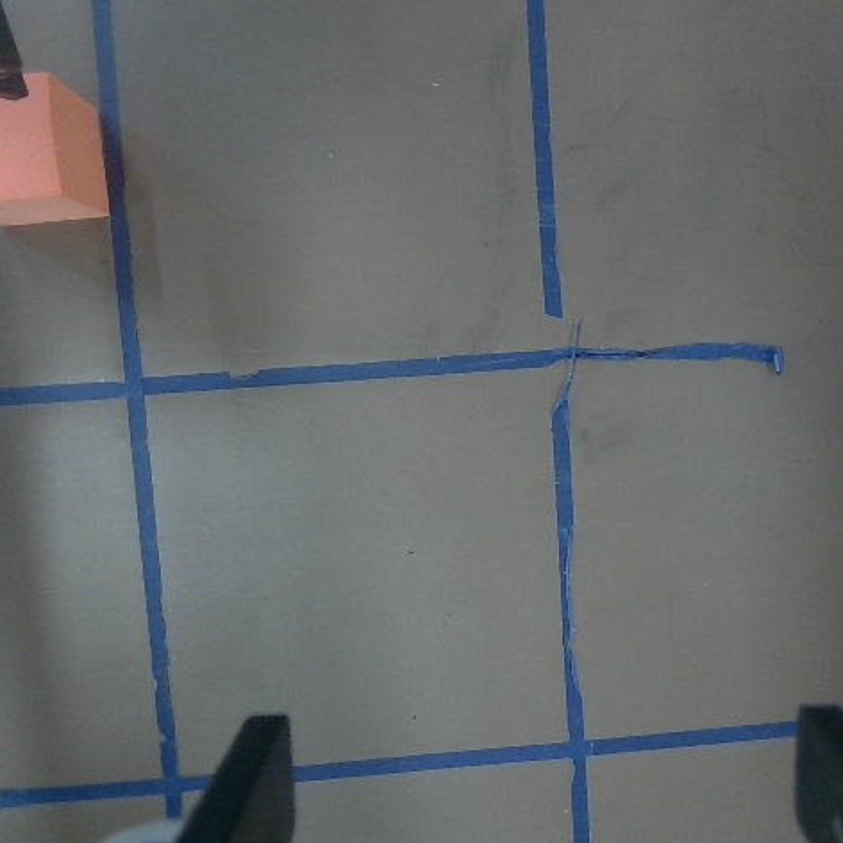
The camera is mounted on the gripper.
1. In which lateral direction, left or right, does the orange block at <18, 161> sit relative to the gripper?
Left
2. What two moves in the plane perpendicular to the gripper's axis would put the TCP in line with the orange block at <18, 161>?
23.9 cm to the left and 16.3 cm up
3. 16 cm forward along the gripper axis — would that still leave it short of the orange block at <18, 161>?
Yes
